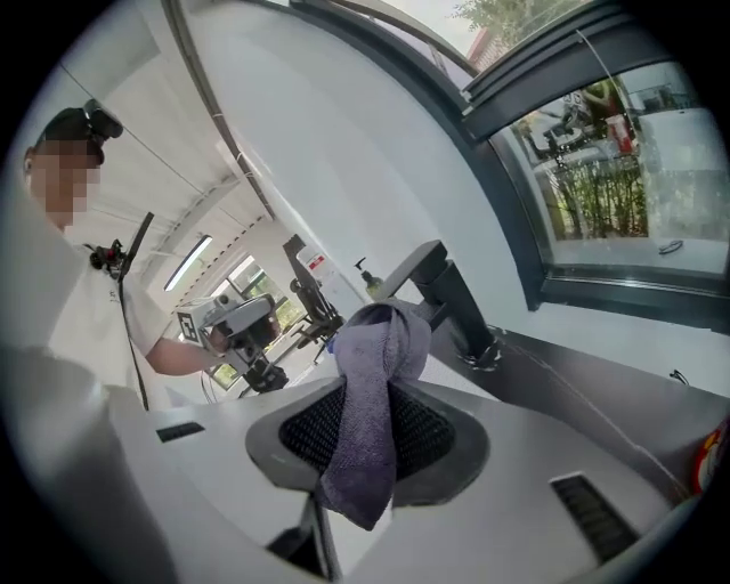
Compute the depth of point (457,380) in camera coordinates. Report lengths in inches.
Approximately 9.0 inches.
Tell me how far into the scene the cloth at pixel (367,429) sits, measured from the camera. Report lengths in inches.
Approximately 3.6 inches.
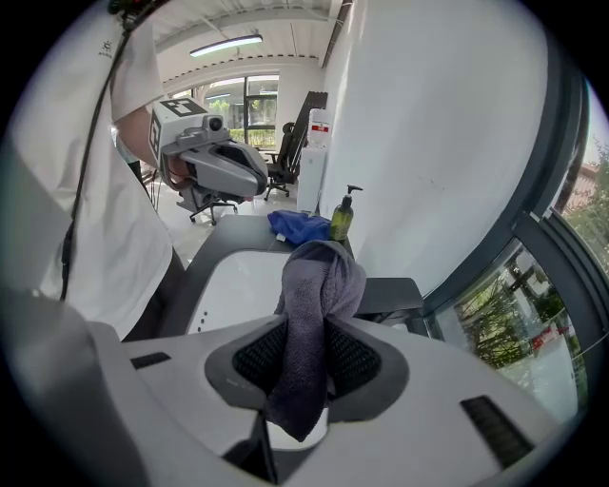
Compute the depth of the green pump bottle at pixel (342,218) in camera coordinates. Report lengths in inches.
Approximately 15.9 inches.
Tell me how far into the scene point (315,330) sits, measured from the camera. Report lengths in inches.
Approximately 3.6 inches.
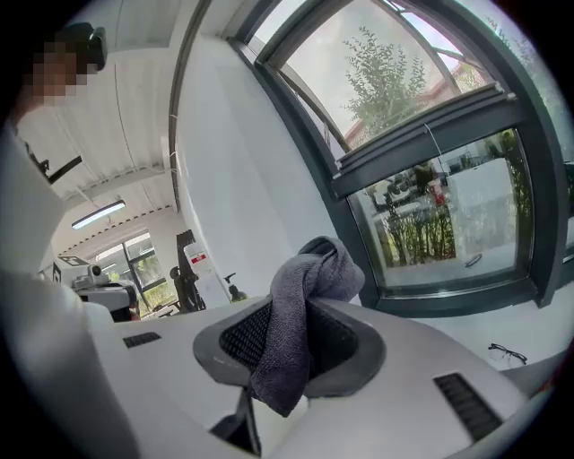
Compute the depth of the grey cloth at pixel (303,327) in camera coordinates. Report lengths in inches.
Approximately 3.6 inches.
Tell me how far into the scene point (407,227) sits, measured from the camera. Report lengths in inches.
Approximately 18.5 inches.
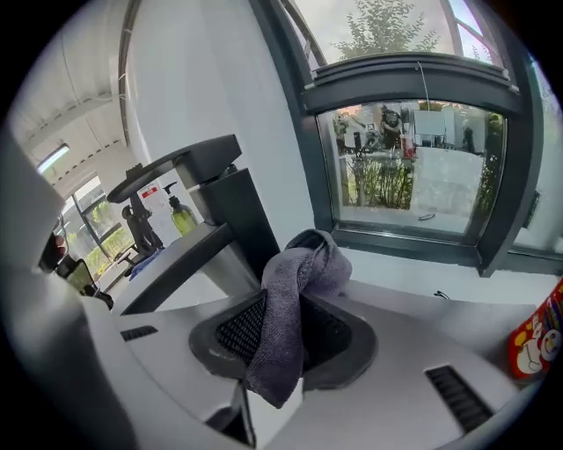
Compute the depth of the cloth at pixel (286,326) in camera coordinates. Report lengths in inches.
Approximately 3.2 inches.
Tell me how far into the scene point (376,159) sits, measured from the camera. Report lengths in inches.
Approximately 17.5 inches.
